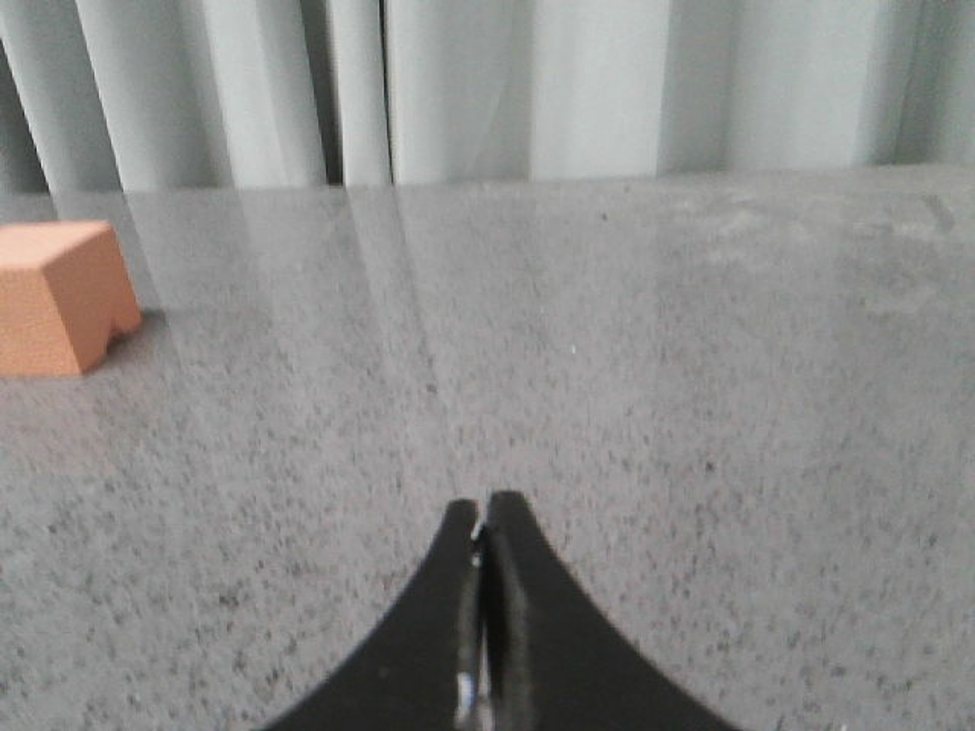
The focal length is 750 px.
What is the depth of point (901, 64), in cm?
59.6
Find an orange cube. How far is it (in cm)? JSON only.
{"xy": [60, 297], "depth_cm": 35.3}
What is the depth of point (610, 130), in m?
0.63
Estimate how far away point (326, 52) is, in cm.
64.0
